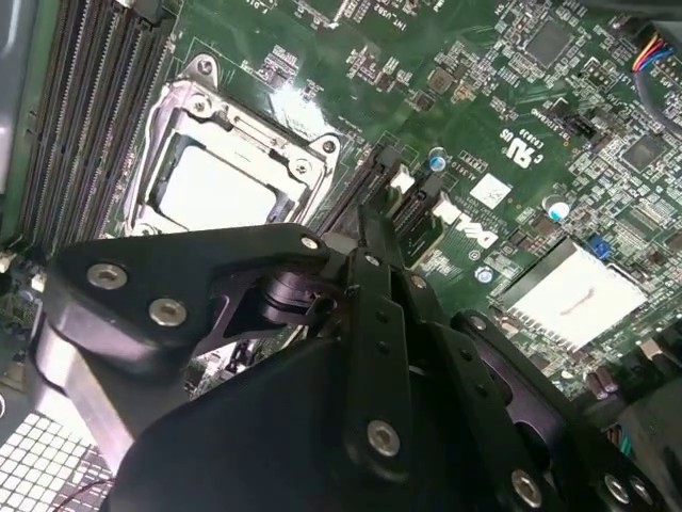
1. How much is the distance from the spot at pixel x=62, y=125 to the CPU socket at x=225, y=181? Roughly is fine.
74 mm
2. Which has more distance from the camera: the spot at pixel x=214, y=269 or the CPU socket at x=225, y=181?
the CPU socket at x=225, y=181
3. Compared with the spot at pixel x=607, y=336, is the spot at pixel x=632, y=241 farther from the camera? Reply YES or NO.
NO
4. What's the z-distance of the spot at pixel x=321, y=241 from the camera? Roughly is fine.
128 mm
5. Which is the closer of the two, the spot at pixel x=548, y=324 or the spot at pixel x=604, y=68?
the spot at pixel x=604, y=68
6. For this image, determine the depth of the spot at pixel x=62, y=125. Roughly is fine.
178 mm
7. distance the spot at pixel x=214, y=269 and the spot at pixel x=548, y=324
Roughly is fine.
169 mm
